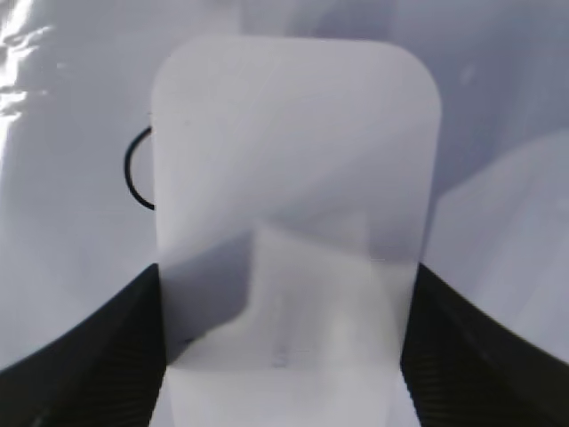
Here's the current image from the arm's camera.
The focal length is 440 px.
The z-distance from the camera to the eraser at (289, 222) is 3.9 in.
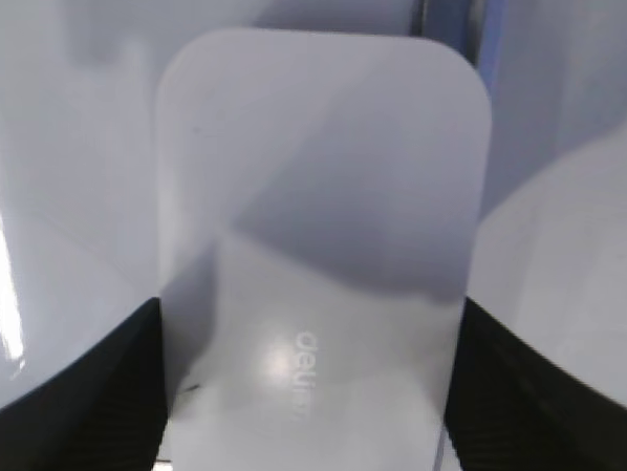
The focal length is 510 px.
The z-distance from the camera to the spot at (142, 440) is 3.9 in.
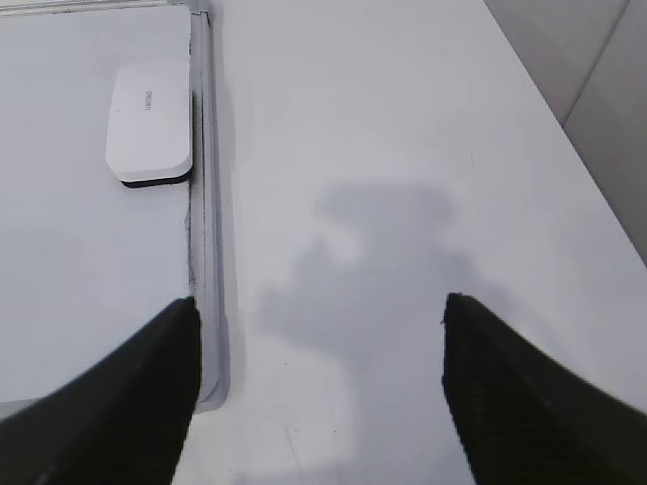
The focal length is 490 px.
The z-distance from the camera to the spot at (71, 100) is 17.9 in.
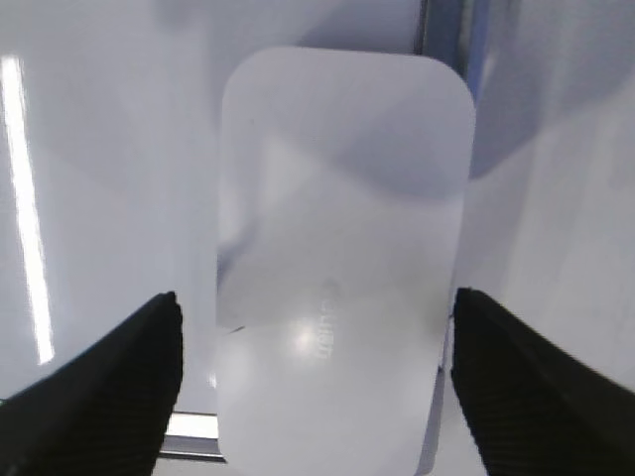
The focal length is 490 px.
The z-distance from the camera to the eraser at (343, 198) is 4.8 in.
